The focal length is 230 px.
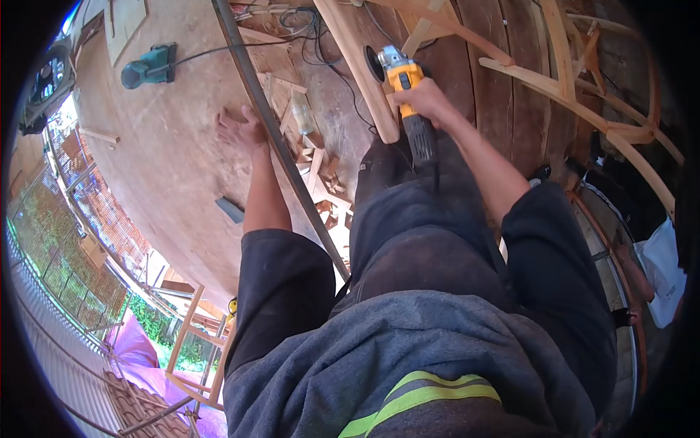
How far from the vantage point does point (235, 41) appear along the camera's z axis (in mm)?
327

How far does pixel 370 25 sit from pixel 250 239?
1085mm

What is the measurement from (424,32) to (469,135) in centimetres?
54.0

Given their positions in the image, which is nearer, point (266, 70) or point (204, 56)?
point (204, 56)

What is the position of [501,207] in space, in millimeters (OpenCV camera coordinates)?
(241, -14, 303)

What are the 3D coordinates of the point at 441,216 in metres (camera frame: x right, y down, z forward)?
(0.207, 0.001, 0.489)

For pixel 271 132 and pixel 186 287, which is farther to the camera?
pixel 186 287

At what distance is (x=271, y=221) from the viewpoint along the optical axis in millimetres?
350

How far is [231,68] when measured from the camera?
35.3cm

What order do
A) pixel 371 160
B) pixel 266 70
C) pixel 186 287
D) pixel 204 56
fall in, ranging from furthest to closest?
pixel 186 287
pixel 266 70
pixel 371 160
pixel 204 56

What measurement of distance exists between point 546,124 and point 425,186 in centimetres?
126.5

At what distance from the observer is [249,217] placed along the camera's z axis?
0.343m

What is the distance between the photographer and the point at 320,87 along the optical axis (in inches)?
40.87

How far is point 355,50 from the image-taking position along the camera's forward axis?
0.371 metres

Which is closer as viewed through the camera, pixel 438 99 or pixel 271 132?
pixel 438 99

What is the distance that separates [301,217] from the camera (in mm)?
637

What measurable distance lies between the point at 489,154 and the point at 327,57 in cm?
98.8

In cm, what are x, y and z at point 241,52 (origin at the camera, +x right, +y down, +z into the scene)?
(-24.5, -36.2, 35.4)

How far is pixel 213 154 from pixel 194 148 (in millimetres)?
70

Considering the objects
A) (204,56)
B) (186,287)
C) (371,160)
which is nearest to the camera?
(204,56)

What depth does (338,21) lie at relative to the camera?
1.069ft

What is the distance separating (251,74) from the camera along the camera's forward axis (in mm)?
399

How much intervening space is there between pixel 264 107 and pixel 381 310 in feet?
1.625
